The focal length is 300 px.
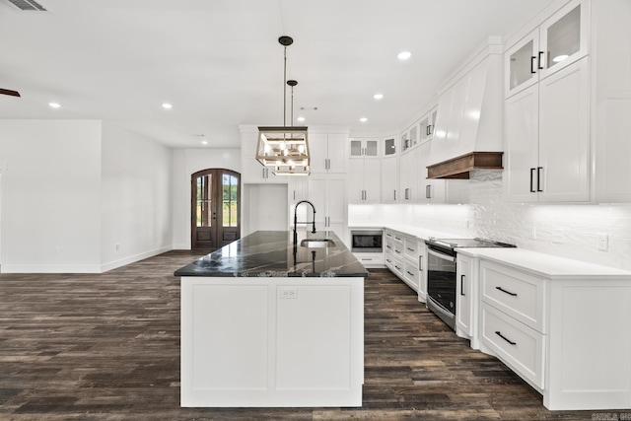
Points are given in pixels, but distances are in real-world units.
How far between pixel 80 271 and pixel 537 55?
7.52 m

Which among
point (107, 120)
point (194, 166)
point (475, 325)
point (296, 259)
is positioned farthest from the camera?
point (194, 166)

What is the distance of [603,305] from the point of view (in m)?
1.97

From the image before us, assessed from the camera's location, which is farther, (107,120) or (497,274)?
(107,120)

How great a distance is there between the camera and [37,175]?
223 inches

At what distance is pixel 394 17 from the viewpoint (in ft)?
8.31

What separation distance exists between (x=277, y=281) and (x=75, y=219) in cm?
571

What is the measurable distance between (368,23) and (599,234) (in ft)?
8.22

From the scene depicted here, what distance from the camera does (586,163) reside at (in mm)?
2037

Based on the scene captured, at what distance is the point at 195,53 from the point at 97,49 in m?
0.99

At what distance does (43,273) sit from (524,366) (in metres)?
7.53

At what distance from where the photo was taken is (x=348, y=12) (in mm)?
2467

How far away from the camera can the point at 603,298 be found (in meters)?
1.97

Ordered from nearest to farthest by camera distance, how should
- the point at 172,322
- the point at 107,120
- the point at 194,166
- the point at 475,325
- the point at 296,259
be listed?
the point at 296,259 → the point at 475,325 → the point at 172,322 → the point at 107,120 → the point at 194,166

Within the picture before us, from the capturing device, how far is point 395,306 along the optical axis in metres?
4.01

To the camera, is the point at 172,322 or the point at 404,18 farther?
the point at 172,322

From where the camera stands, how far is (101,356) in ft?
8.84

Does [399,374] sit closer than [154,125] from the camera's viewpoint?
Yes

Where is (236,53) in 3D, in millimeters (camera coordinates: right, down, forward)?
(-837, -1653, 3156)

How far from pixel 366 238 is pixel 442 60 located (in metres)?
3.53

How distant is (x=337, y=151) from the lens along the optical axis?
5992mm

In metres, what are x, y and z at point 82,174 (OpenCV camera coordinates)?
(-4.42, -0.69, 5.68)

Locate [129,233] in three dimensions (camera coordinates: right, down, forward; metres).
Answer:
(-4.13, 0.50, 6.65)
